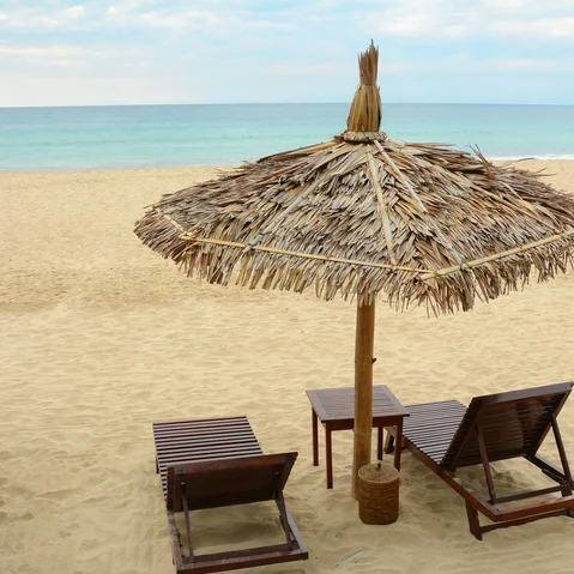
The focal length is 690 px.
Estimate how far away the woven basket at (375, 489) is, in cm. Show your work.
Endpoints: (378, 461), (379, 525)
Actual span ≈ 37.9 cm
Apparent span = √((379 - 378)² + (525 - 461)²) = 64 px
Distance from the camera = focal length · actual span / apparent span = 690 · 37.9 / 64 = 408.6 cm
